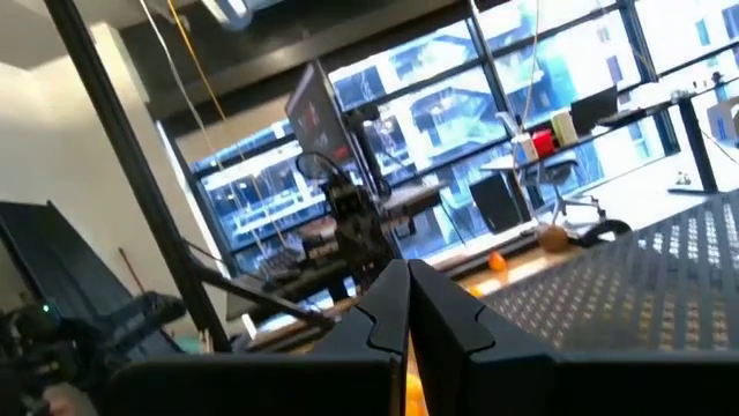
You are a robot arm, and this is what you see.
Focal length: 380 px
Q: Which one is less deep in the scene, the point at (x=348, y=376) or the point at (x=16, y=62)?
A: Going with the point at (x=348, y=376).
Q: The point at (x=31, y=379) and the point at (x=595, y=296): which one is nearer to the camera?
A: The point at (x=595, y=296) is the nearer one.
Q: The point at (x=119, y=231) or the point at (x=494, y=86): which one is nearer the camera?
A: Going with the point at (x=119, y=231).
Q: The point at (x=348, y=376) from the point at (x=595, y=296), distance?
A: I get 29 centimetres.
Q: How far off is the point at (x=83, y=177) from whoever took this picture?
A: About 325 centimetres from the camera.
Q: Estimate how far the point at (x=31, y=379) lies from the point at (x=83, y=177) in the physical scene.
A: I'd say 338 centimetres.
Q: Straight-line distance, the point at (x=16, y=62) to the point at (x=119, y=231)?
A: I'd say 158 centimetres.
